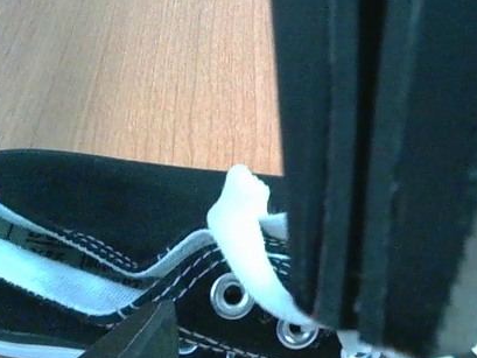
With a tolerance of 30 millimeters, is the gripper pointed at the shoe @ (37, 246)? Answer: nope
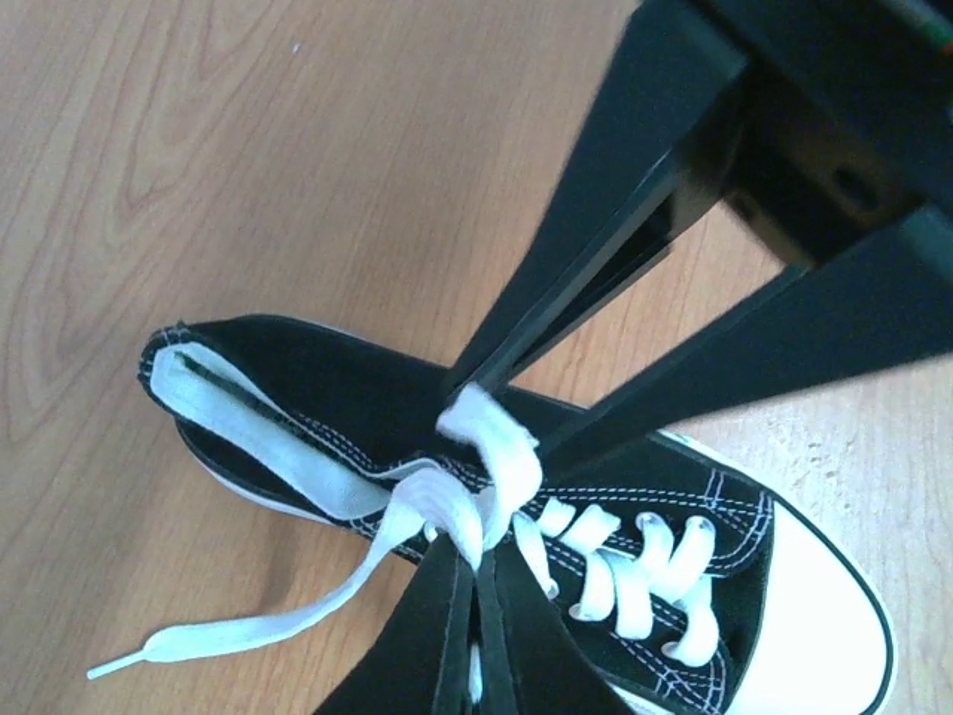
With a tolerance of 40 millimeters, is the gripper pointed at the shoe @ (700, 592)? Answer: nope
